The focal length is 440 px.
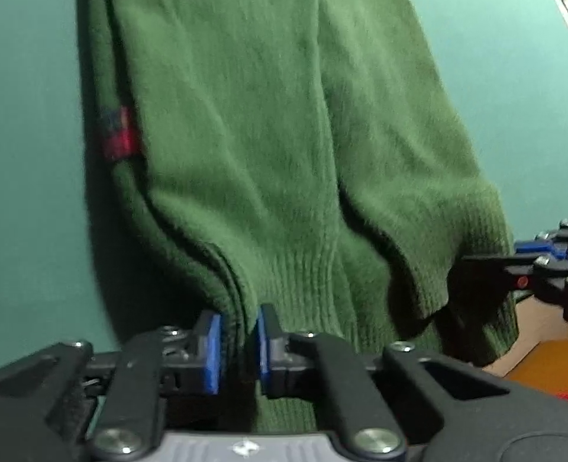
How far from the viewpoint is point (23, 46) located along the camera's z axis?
16.7cm

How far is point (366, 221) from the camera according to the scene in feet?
0.652

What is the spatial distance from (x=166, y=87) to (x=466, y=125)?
200 mm

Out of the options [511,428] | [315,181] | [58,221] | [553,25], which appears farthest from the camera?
[553,25]

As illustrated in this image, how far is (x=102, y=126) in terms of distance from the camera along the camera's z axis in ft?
0.555

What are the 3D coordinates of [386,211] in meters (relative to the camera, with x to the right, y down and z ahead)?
(0.048, -0.009, 0.204)

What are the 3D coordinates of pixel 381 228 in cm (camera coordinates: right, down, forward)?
(4.5, -0.1, 19.8)

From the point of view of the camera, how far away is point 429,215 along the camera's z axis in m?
0.207

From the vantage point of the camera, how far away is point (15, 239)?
0.154 meters

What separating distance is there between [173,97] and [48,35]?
76 mm

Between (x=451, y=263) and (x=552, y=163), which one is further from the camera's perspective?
(x=552, y=163)

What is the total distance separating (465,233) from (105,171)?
0.173m

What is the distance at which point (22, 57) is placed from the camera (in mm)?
166

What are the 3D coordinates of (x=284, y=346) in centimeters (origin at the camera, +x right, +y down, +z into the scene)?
(0.0, 2.9, 10.7)

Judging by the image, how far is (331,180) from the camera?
7.62 inches

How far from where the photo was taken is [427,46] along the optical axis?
0.248 meters

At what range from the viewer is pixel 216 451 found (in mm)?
59

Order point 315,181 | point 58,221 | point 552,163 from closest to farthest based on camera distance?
1. point 58,221
2. point 315,181
3. point 552,163

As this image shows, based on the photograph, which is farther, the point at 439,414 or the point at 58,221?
the point at 58,221

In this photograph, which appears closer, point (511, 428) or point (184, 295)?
point (511, 428)

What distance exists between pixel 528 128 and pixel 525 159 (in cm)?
3.1

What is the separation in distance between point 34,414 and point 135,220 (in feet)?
0.354

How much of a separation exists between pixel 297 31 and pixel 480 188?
4.92 inches
